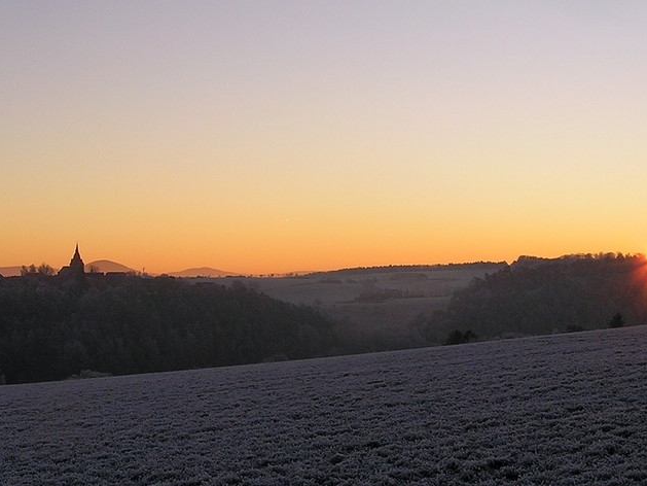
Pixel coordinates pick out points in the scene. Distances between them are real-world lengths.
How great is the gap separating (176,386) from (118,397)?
2.84 m

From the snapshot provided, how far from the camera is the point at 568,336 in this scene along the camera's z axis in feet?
130

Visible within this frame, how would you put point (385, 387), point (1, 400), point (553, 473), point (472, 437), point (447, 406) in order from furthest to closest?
1. point (1, 400)
2. point (385, 387)
3. point (447, 406)
4. point (472, 437)
5. point (553, 473)

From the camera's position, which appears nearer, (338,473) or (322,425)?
(338,473)

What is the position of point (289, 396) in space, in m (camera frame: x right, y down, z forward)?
(-1.05, 4.71, 25.55)

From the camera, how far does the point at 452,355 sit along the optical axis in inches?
1349

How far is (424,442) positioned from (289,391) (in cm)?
985

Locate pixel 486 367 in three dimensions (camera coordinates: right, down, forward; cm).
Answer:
(540, 414, 2829)

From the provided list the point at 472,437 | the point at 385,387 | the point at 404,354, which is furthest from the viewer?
the point at 404,354

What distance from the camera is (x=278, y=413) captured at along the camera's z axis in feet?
74.1

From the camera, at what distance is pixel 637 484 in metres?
13.6

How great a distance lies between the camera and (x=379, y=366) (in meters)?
32.8

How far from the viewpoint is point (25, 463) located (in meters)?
19.0

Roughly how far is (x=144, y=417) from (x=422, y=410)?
27.4 ft

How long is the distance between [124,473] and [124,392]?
14.1m

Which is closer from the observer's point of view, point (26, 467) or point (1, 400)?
point (26, 467)

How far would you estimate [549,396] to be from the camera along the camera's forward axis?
20.9 meters

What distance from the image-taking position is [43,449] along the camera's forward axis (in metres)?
20.4

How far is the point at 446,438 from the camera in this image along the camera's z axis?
1766 centimetres

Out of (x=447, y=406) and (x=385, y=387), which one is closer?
(x=447, y=406)

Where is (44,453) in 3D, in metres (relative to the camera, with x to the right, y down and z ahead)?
(-6.79, 5.13, 19.92)

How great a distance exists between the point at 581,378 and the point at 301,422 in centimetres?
783

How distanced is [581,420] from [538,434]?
1.27m
